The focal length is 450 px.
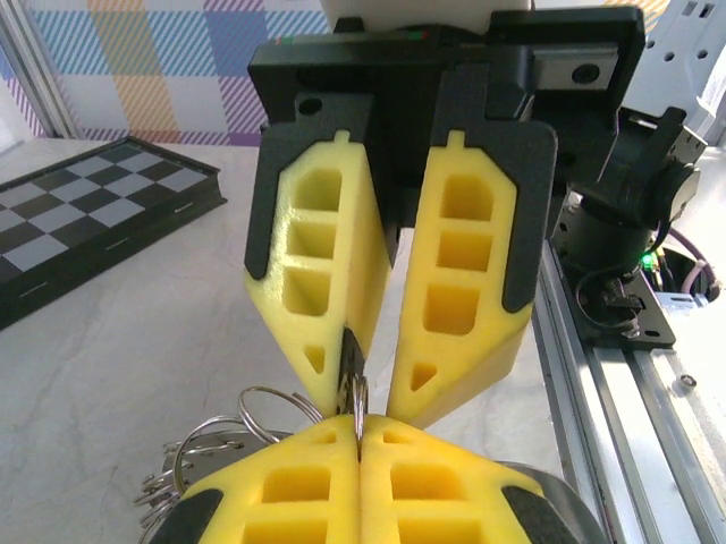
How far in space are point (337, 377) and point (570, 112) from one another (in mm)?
93

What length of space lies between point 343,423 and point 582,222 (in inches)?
14.04

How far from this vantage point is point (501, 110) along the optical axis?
94 mm

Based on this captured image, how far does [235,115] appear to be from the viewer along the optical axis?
71.1 centimetres

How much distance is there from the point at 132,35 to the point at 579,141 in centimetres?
74.1

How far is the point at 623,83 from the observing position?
108 millimetres

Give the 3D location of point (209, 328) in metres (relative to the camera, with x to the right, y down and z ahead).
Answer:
(-0.123, 0.046, 0.373)

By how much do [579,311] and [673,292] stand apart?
0.113m

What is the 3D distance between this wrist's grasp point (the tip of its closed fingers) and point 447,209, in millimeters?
53

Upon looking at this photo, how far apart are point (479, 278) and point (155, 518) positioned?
0.844 feet

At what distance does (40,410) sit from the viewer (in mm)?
314

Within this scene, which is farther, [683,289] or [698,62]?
[683,289]

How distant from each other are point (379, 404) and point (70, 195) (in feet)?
1.301

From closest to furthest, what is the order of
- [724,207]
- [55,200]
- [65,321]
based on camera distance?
[65,321] < [55,200] < [724,207]

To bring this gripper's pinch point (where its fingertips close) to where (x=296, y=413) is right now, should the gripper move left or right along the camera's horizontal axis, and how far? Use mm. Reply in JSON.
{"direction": "left", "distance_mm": 42}

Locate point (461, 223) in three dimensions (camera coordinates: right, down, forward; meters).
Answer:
(0.021, -0.010, 0.092)

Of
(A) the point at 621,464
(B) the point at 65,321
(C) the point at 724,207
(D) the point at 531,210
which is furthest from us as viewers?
(C) the point at 724,207

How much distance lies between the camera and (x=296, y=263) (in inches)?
3.90

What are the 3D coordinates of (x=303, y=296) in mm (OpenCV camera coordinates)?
(-12, 5, 105)

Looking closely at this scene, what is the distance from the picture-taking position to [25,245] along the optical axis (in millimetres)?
400

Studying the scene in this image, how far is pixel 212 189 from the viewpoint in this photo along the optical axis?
0.504 m

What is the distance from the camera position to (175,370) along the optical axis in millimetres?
340

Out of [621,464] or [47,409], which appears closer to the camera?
[621,464]

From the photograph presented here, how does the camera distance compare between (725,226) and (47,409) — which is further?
(725,226)

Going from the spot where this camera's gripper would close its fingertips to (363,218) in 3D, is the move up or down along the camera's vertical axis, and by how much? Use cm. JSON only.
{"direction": "up", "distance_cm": 4.8}

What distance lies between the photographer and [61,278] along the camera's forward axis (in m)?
0.398

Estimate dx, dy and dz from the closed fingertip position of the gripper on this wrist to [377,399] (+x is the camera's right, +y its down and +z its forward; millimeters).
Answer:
(14, 55, 224)
